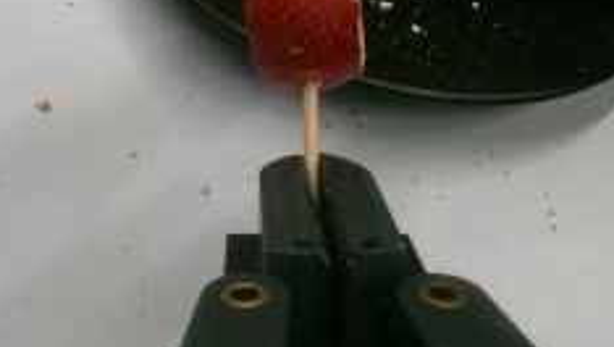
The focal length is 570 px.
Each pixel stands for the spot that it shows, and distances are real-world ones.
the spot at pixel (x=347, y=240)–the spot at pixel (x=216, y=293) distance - 2 cm
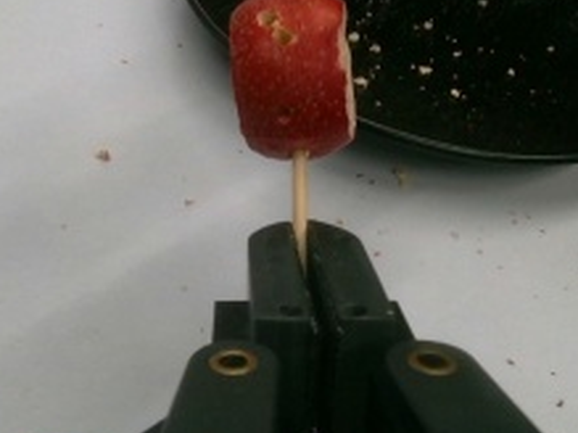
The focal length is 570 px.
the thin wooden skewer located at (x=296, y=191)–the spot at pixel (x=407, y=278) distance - 8 cm
